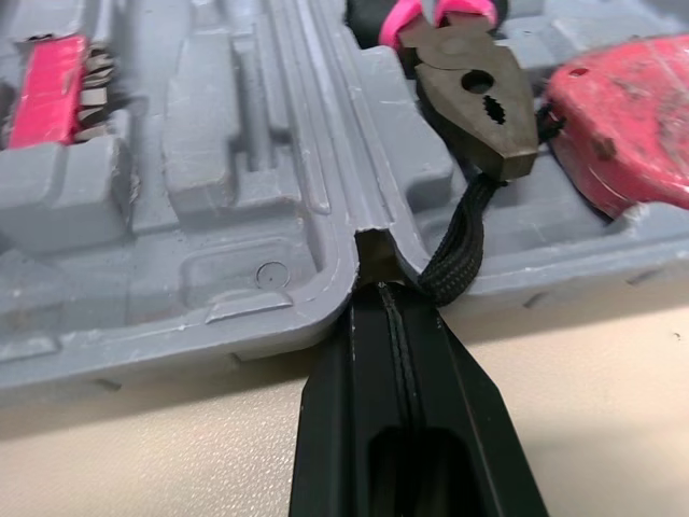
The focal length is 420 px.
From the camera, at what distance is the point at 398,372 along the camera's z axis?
6.5 cm

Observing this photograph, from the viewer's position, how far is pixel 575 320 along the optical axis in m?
0.096

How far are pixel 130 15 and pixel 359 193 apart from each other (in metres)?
0.122

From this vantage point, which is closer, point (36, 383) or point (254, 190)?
point (36, 383)

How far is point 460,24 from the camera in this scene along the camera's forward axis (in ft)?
0.413

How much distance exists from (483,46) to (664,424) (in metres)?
0.105

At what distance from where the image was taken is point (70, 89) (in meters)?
0.119

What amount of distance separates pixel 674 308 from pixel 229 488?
0.106 meters

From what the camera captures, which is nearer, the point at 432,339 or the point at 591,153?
the point at 432,339

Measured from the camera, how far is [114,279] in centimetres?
10.0

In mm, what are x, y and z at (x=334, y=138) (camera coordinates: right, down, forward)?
(-2, -30, 101)

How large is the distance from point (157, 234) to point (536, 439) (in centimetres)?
9.8

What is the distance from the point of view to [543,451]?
8.4 cm

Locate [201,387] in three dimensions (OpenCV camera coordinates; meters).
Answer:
(-0.030, 0.027, 0.089)

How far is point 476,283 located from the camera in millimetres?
82

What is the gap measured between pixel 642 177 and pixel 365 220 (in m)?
0.065

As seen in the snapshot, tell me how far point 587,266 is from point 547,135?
45 millimetres

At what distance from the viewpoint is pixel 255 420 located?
3.35 inches

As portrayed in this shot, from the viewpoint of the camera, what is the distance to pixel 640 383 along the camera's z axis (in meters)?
0.090

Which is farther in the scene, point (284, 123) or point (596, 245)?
point (284, 123)

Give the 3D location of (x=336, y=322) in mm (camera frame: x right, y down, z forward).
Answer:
(-1, 12, 80)
